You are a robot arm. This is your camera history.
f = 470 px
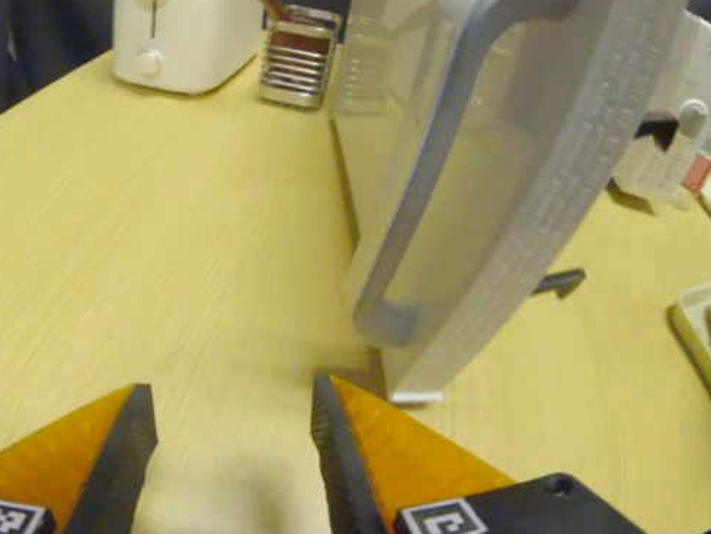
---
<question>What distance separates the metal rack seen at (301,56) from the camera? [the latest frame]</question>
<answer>~0.438 m</answer>
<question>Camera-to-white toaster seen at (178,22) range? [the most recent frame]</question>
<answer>~0.373 m</answer>
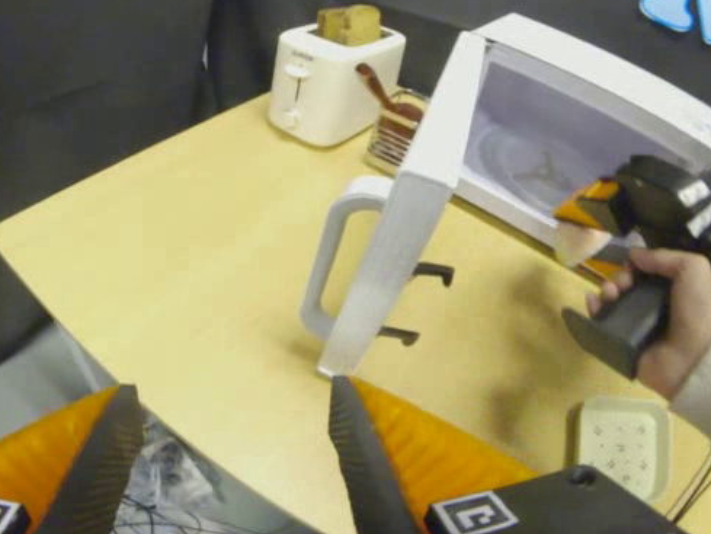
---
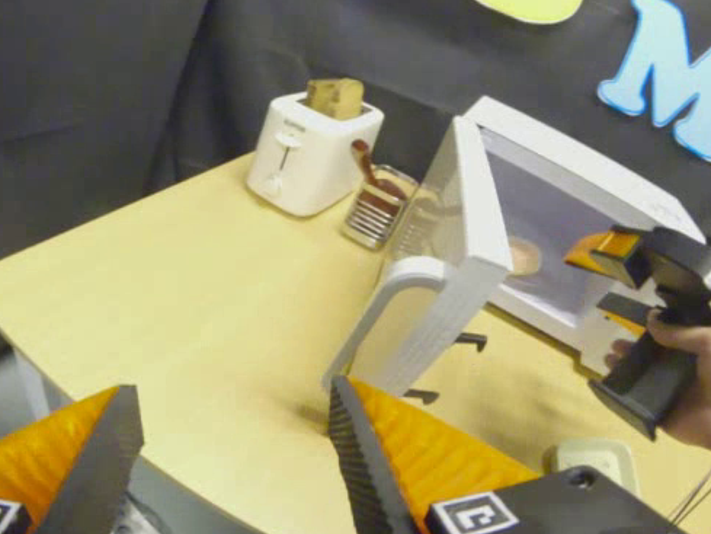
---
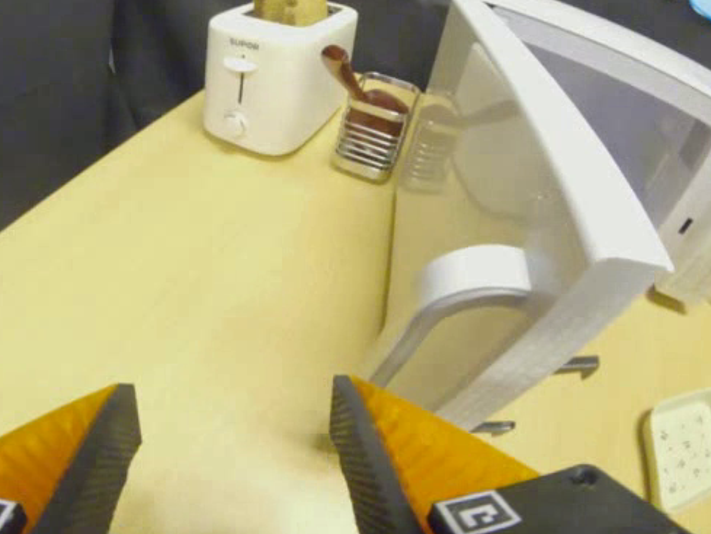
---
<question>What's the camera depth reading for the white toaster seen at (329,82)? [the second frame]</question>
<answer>~0.590 m</answer>
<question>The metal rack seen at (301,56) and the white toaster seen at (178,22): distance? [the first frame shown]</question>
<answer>~0.136 m</answer>
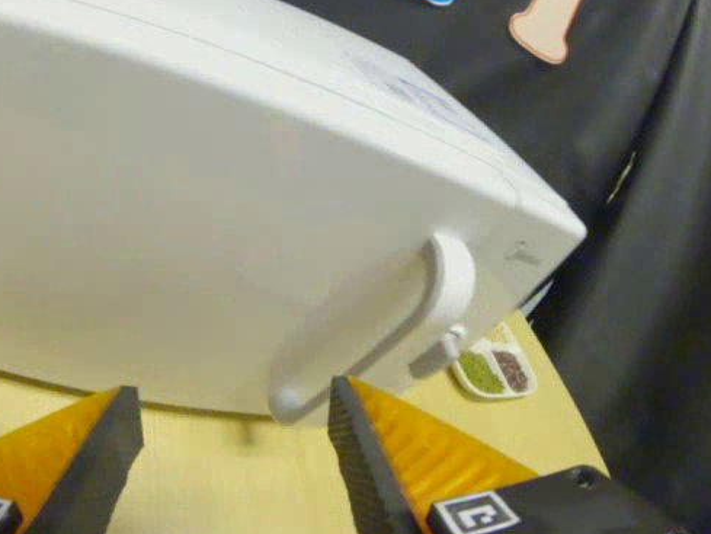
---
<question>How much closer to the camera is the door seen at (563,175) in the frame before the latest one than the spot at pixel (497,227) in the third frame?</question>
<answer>0.167 m</answer>
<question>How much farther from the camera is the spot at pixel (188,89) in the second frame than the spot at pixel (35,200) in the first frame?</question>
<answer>0.708 m</answer>
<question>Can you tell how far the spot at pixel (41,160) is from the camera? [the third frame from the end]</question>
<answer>~0.729 m</answer>
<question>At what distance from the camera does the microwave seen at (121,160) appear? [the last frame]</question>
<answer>~0.136 m</answer>
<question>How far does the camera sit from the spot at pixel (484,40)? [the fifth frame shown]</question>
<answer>~0.693 m</answer>
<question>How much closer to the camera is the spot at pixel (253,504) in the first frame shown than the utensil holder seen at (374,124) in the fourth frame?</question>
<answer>0.315 m</answer>
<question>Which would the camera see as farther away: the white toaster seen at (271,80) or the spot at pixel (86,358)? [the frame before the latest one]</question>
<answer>the white toaster seen at (271,80)</answer>
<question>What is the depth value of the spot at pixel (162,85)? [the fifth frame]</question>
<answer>~0.120 m</answer>
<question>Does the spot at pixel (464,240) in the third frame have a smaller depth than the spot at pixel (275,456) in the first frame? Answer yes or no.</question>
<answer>no</answer>
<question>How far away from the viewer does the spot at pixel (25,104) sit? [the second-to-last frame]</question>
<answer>~0.610 m</answer>
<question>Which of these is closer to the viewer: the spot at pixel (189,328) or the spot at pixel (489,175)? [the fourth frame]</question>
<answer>the spot at pixel (489,175)</answer>
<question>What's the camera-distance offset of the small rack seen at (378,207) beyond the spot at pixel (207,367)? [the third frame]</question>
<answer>~0.255 m</answer>
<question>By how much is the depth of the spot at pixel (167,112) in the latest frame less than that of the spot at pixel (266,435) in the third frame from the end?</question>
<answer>0.276 m</answer>
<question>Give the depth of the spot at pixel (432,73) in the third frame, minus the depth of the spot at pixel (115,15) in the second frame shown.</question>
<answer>0.231 m</answer>
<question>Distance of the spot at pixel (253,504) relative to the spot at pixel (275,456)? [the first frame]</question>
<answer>~0.030 m</answer>
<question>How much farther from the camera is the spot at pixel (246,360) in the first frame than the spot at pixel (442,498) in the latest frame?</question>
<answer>0.153 m</answer>
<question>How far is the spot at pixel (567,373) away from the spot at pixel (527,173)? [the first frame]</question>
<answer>~0.216 m</answer>
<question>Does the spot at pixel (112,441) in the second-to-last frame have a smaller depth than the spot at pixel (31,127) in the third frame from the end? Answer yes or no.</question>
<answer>yes</answer>
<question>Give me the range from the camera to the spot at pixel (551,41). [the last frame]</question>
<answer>~0.733 m</answer>
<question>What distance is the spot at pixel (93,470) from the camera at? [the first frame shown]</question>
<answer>~0.089 m</answer>
